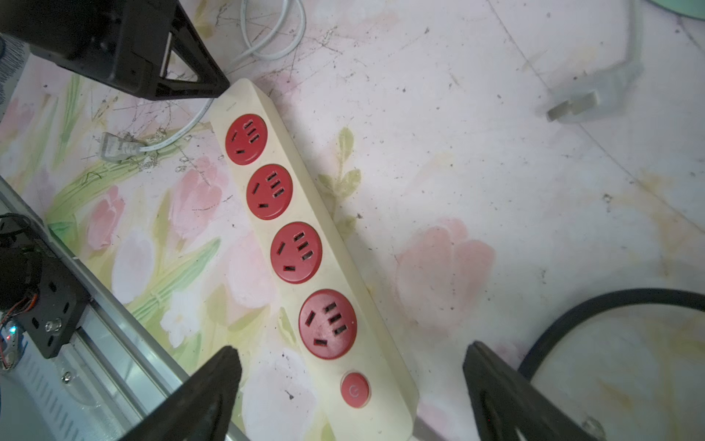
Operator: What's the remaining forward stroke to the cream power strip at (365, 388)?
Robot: 2cm.
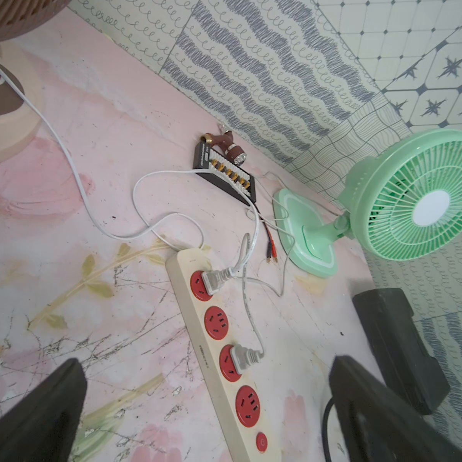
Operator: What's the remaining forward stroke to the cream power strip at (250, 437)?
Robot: 9cm.
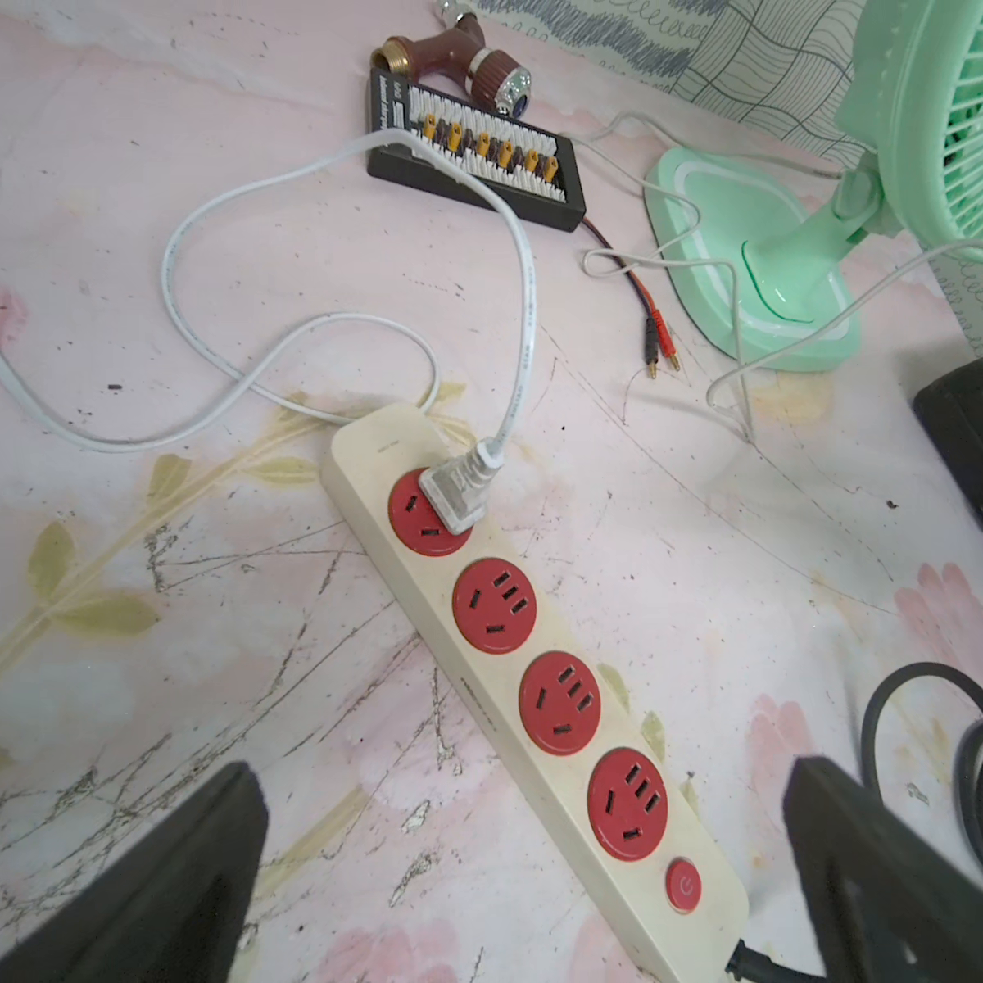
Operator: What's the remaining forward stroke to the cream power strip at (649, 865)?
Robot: 7cm.
